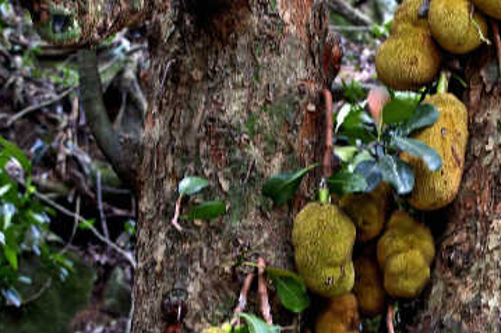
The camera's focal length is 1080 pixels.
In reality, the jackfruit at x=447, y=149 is 0.2 metres wide.
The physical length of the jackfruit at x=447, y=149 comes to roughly 0.3 metres.
